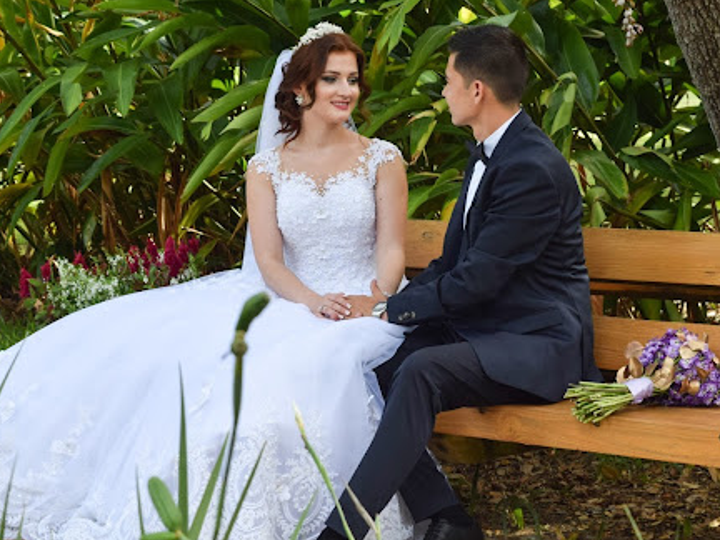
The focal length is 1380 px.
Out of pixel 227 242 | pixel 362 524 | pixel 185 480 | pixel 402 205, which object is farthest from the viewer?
pixel 227 242

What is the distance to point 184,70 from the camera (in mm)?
5281

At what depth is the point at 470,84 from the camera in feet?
11.6

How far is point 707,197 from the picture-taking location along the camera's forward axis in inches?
185

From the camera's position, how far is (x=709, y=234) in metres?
3.61

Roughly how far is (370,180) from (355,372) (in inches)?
32.8

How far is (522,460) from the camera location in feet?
14.9

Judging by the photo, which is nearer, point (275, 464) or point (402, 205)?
point (275, 464)

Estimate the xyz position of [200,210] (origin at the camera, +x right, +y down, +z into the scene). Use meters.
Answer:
(-0.64, -0.24, 5.55)

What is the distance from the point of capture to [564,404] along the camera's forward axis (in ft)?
11.1

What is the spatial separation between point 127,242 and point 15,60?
126cm

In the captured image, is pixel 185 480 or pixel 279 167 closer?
pixel 185 480

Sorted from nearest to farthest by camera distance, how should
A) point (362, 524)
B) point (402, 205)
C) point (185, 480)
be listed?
point (185, 480) < point (362, 524) < point (402, 205)

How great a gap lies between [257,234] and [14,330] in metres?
2.66

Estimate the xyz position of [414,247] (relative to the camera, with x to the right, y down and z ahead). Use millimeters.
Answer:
(168, -70, 4267)

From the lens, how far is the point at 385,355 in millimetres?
3633

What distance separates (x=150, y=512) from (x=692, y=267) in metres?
1.51

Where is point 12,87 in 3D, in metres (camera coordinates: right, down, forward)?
(-1.36, -0.72, 5.38)

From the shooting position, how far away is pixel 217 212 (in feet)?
20.8

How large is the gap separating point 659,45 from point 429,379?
2080mm

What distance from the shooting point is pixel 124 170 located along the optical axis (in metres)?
6.28

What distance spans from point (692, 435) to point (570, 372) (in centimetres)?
44
